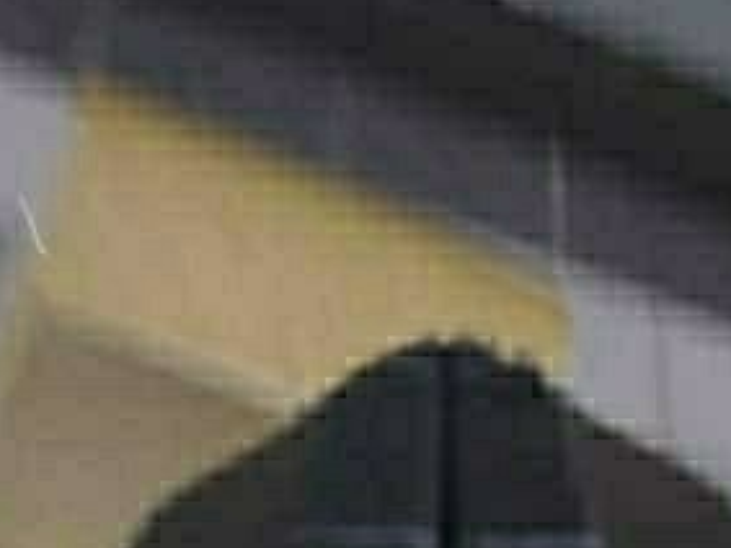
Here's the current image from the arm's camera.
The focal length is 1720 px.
[INFO] the spot at (151,182) distance from viewpoint: 112cm.
[INFO] the spot at (492,169) distance to camera: 184cm.
[INFO] depth reading for the spot at (520,189): 185cm.
